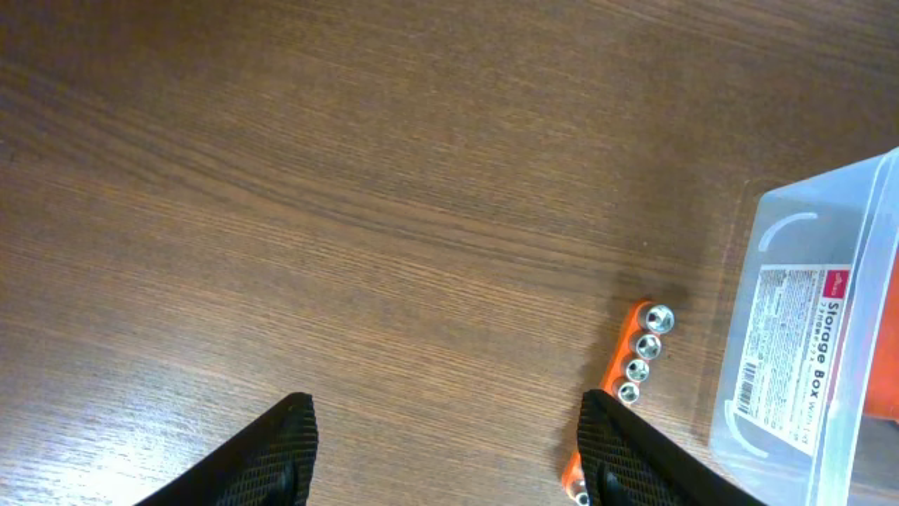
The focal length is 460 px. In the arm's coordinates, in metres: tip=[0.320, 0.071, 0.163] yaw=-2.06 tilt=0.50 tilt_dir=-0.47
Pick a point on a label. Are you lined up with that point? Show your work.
Label: pixel (801, 290)
Where the gripper would land: (452, 323)
Gap right in the image ≈ 0.185 m
Gap up in the image ≈ 0.023 m
Image right, in the arm's axes = (cos(yaw), sin(yaw)) = (cos(-2.06), sin(-2.06)) = (-0.470, -0.883)
Image up, in the arm's axes = (-sin(yaw), cos(yaw)) = (0.883, -0.470)
Move = gap right × image right + gap up × image up = 0.185 × (-0.470, -0.883) + 0.023 × (0.883, -0.470) = (-0.067, -0.174) m
Target = tip + move = (0.320, 0.071) + (-0.067, -0.174) = (0.253, -0.103) m
Length of the move = √((-0.067)² + (-0.174)²) = 0.186 m
Lined up (within 0.02 m)? 0.186 ≥ 0.02, so no
